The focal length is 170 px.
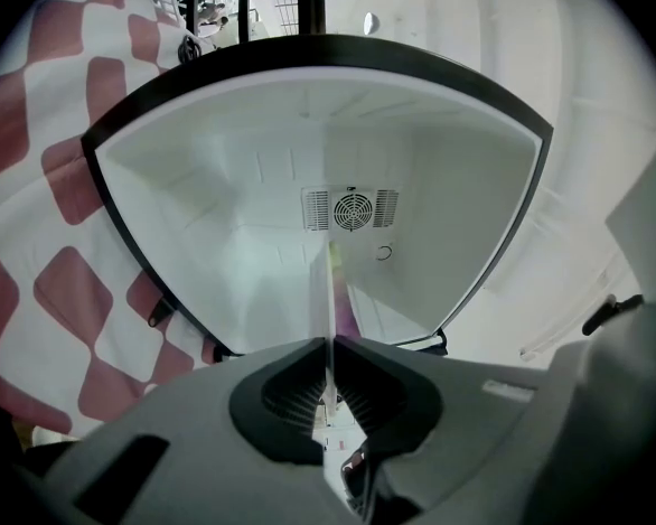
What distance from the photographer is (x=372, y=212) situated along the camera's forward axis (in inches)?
14.49

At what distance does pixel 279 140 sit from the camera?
0.253 m

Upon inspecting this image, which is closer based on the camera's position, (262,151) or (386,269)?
(262,151)

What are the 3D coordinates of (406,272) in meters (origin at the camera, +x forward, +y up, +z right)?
(0.386, -0.025, 0.190)

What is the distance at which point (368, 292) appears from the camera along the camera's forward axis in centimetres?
42.4

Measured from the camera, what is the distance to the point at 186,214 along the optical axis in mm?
202

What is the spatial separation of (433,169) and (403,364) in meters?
0.305

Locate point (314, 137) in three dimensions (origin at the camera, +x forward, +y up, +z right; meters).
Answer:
(0.256, 0.222, -0.024)

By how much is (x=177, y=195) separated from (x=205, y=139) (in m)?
0.125

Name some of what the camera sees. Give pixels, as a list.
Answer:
- plate [325,311]

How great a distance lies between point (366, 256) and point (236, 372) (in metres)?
0.421

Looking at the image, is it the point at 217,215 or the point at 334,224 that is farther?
the point at 334,224

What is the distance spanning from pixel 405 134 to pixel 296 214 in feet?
0.898

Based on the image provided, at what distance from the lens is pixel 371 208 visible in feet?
1.188

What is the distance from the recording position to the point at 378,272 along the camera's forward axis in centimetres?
46.8

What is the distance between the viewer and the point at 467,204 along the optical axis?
19.6cm

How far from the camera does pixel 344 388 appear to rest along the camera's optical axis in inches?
3.69

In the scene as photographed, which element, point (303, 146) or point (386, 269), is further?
point (386, 269)
